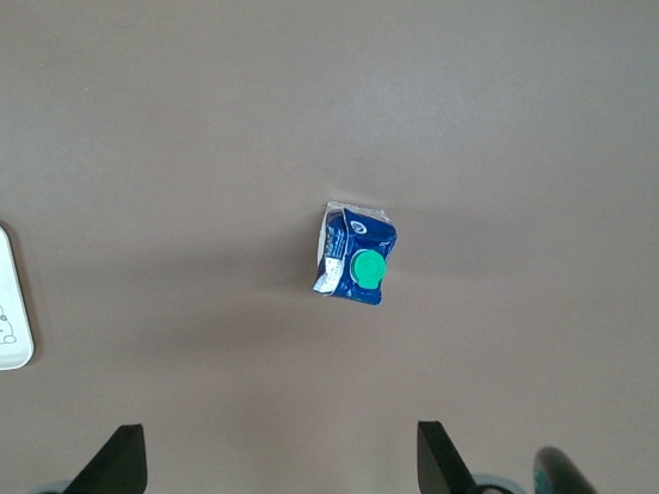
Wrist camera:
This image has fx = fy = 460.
Camera distance of the milk seen at (356, 255)? (in meters) Tell me briefly. Roughly 0.424 m.
How far from the camera would you say the spot at (635, 161) is? (in meters) Tell me briefly. Roughly 0.604 m.
How far back from the lens is the spot at (387, 467)? (in meters) Tell me briefly. Approximately 0.681 m.
In this picture, how far from the camera is the spot at (16, 96)? (in meters) Tell me briefly. Looks like 0.597 m.
Looking at this photo, what's the depth of the spot at (544, 346)? (in meters) Tell me briefly. 0.647 m or so.
What's the depth to the spot at (405, 210)? (in meters) Tell me briefly. 0.618 m or so.
More than 0.3 m between the camera and the spot at (371, 445)? Yes
